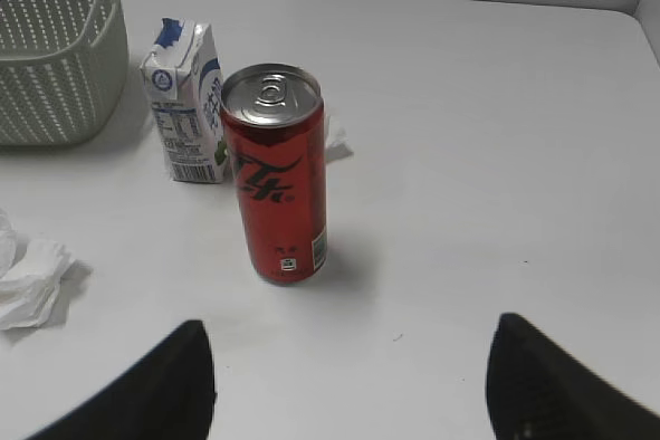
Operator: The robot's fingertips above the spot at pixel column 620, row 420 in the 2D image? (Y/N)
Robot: Y.
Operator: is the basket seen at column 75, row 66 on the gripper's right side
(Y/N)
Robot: N.
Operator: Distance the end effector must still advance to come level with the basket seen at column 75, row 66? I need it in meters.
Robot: 0.304 meters.
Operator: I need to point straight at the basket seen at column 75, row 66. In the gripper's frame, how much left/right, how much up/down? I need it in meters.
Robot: 0.186 meters to the left; 0.030 meters up.
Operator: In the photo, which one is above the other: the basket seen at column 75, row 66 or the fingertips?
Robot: The basket seen at column 75, row 66.
